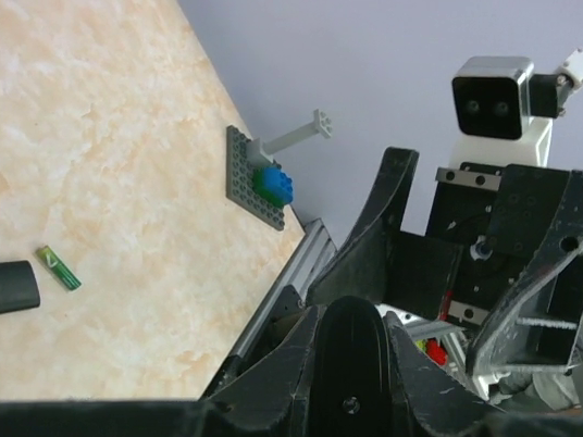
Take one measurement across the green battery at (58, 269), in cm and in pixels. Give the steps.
Actual span ≈ 4.3 cm
Edges: (40, 248), (75, 288)
Apparent span = √((75 - 40)² + (288 - 248)²) = 53 px
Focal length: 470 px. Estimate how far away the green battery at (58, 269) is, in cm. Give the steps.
Distance from the camera = focal length × actual span / apparent span = 470 × 4.3 / 53 = 38.1 cm
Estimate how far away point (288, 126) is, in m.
0.828
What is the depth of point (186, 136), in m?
0.618
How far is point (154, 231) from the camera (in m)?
0.521
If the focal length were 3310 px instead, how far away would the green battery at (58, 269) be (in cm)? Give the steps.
Distance from the camera = focal length × actual span / apparent span = 3310 × 4.3 / 53 = 268.5 cm
